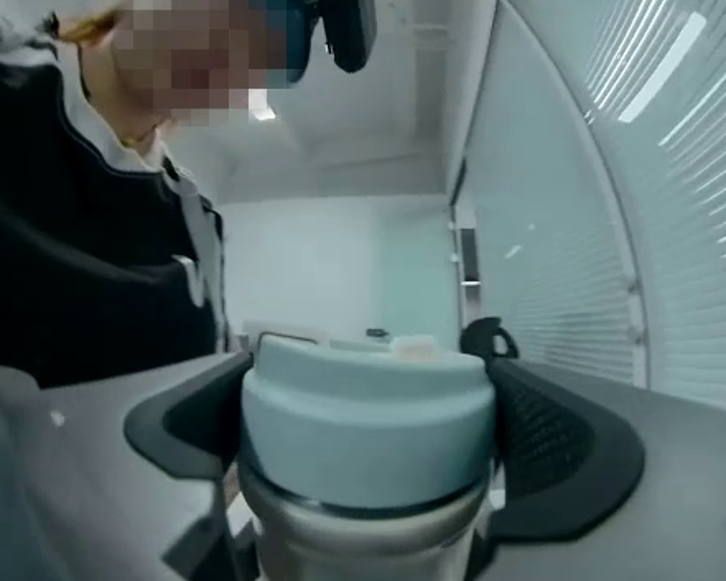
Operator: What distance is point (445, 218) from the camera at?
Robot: That's 8.1 ft.
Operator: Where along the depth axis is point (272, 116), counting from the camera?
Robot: It's 6.0 ft away.
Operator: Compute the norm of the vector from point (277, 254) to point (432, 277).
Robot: Best guess: 5.8 ft.
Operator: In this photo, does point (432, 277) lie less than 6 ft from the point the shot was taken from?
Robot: no
